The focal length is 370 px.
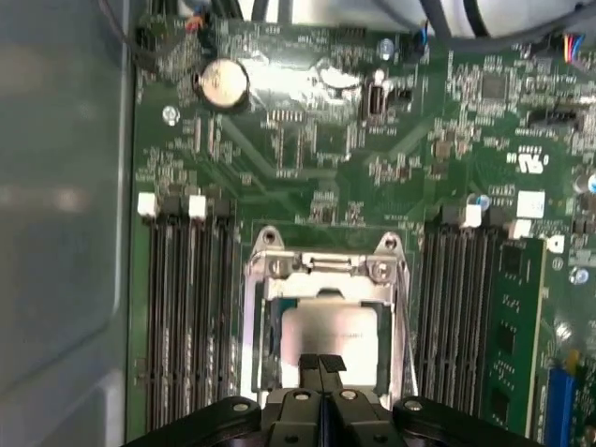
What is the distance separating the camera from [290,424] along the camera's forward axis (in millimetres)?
96

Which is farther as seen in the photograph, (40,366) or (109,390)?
(109,390)

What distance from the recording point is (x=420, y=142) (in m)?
0.173

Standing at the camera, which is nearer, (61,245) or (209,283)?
(61,245)

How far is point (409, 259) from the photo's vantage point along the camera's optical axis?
0.574 feet

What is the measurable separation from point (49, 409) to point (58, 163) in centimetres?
8.0

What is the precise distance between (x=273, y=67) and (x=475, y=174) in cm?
10.7

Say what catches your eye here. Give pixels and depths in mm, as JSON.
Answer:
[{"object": "motherboard socket", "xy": [269, 271], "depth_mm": 167}, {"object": "cpu", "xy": [328, 336], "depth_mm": 167}, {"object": "green memory module", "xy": [519, 316], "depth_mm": 154}]

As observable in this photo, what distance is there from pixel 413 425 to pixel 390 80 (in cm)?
14.1

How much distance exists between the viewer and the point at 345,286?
0.549ft

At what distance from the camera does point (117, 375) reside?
6.59 inches

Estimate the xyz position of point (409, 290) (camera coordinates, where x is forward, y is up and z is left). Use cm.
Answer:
(17.4, -3.2, -5.2)

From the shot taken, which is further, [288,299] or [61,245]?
[288,299]

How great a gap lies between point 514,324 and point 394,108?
0.108m

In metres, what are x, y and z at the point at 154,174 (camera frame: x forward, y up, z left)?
(0.168, 0.022, 0.065)

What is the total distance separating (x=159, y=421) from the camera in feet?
0.561

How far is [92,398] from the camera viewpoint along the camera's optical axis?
0.486 feet

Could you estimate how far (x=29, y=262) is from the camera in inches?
4.16
